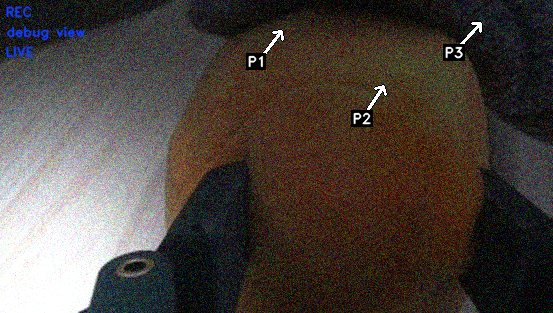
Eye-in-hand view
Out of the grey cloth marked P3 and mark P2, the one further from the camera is the grey cloth marked P3.
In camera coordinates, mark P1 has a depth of 110 mm.
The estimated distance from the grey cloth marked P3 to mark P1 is 58 mm.
